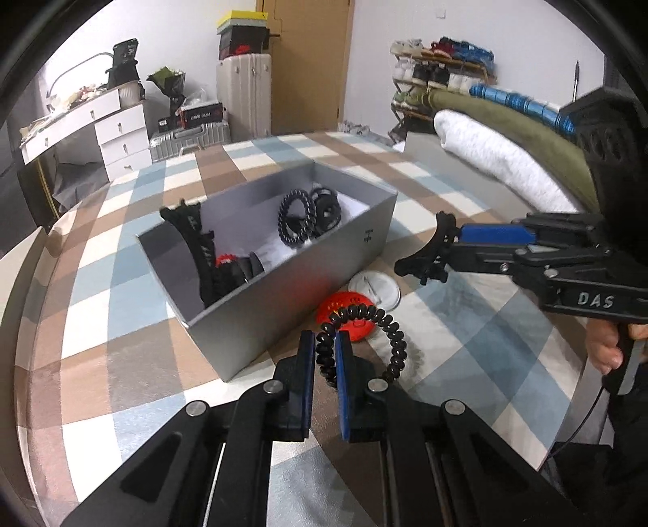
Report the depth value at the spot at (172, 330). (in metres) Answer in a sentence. Relative to the camera, the spot at (172, 330) sits at a depth of 0.158 m.
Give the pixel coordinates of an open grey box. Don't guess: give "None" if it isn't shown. (284, 300)
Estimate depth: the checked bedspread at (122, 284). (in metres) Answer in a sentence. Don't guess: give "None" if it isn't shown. The checked bedspread at (122, 284) has a depth from the camera of 0.181 m.
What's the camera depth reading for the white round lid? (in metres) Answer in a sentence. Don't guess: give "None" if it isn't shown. Seen from the camera, the white round lid lies at a depth of 0.197 m.
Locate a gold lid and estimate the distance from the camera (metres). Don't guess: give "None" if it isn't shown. None
